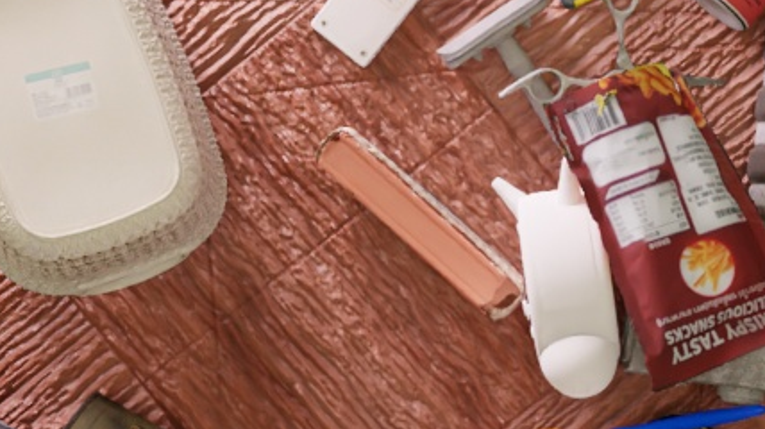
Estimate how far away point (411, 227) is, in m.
1.16
